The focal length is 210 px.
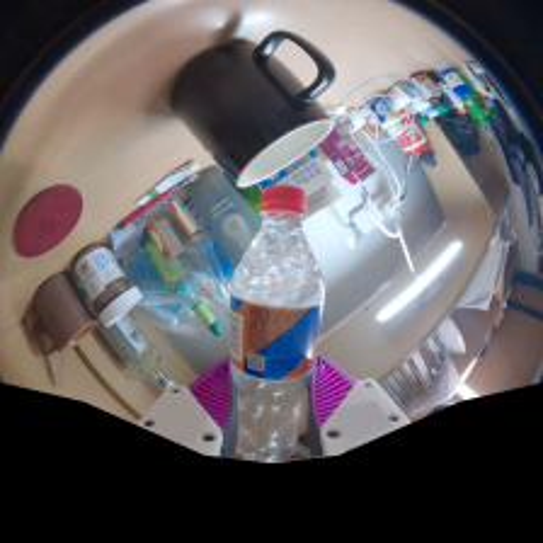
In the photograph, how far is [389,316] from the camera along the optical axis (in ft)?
1.427

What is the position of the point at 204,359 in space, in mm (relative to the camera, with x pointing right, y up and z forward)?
(-239, -316, 672)

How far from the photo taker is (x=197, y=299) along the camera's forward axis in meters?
0.385

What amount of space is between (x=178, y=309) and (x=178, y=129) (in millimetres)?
329

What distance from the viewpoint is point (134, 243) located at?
0.320 metres

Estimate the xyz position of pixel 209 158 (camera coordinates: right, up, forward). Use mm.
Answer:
(-98, 172, 285)

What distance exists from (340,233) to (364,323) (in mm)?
310

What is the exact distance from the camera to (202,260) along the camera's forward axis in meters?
0.335

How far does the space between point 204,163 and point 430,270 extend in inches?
20.62

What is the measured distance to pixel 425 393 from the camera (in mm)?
390

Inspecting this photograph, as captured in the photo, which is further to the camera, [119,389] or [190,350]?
[190,350]

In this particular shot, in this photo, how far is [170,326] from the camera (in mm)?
377

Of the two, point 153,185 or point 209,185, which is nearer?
point 153,185

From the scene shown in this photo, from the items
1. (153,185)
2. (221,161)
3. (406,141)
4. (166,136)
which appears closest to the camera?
(221,161)

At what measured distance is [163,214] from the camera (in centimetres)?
29.3

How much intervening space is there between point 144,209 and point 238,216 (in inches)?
5.85

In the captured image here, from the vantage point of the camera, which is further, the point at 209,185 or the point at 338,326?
the point at 338,326

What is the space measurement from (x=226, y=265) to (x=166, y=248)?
110mm

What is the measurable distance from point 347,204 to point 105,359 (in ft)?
2.577

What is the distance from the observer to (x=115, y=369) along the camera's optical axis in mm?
287

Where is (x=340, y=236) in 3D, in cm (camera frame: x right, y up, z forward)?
(22.2, 11.1, 66.4)

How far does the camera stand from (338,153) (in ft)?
1.389

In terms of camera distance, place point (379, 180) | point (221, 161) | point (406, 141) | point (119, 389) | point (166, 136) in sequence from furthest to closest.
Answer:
1. point (379, 180)
2. point (406, 141)
3. point (119, 389)
4. point (166, 136)
5. point (221, 161)
